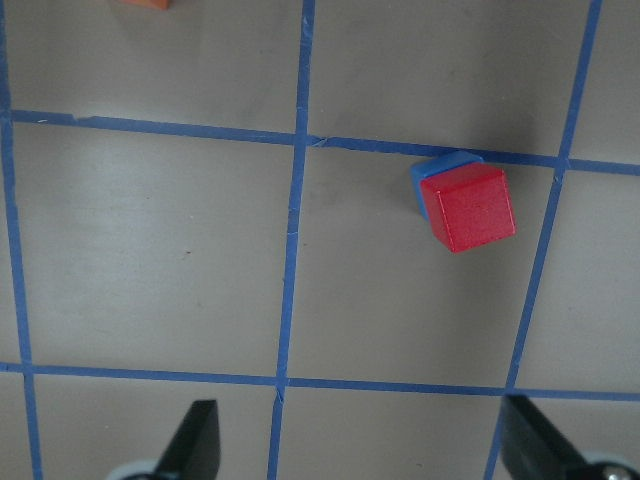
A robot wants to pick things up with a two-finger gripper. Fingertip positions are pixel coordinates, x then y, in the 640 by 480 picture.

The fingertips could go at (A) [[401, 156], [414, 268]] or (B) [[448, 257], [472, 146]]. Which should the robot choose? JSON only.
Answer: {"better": "B", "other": "slips"}

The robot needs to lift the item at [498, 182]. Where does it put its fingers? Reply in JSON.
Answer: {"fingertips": [[450, 148], [470, 256]]}

